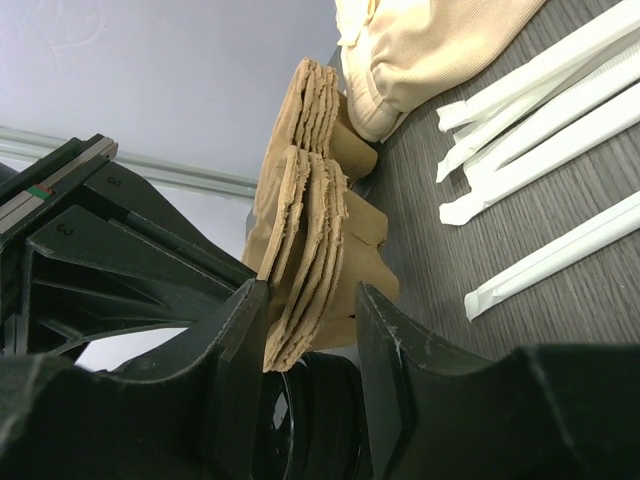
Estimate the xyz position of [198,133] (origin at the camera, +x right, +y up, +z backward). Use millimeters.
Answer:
(-180, 160, -577)

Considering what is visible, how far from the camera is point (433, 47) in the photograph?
213mm

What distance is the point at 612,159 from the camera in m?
0.132

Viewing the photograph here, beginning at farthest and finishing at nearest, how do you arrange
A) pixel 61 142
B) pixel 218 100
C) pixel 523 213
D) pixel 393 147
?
pixel 61 142 > pixel 218 100 > pixel 393 147 > pixel 523 213

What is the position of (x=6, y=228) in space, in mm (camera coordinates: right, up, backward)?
(-100, 4, -123)

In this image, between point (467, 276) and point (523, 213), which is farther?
point (467, 276)

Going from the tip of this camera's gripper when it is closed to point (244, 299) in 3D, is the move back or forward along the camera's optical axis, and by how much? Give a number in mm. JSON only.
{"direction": "back", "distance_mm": 30}

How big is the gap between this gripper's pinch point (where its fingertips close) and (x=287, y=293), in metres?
0.018

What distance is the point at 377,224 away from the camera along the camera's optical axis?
0.205 m

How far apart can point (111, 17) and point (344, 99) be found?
0.311m

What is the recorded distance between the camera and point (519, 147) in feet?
0.537

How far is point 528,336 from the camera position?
152mm

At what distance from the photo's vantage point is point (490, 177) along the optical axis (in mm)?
176

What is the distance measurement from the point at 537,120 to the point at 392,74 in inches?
3.76

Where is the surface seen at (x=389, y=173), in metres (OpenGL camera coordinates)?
(0.046, 0.046, -0.266)

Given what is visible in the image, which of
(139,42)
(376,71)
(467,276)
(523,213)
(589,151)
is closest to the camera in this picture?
(589,151)

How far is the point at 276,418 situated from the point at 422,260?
14.0 cm

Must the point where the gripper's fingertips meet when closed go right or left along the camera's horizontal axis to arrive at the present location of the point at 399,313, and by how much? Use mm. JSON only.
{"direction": "right", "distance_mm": 25}

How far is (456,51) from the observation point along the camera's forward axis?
0.665ft

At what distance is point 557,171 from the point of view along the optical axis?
5.93 inches

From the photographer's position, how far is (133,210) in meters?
0.149

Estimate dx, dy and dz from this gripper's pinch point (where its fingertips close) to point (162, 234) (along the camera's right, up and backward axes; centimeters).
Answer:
(-5.8, 2.1, -0.2)

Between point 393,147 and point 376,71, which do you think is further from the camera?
point 393,147

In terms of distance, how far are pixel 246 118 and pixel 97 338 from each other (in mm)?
444

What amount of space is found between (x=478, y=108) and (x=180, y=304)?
0.499ft

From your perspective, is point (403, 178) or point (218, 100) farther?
point (218, 100)

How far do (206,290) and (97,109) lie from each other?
499 mm
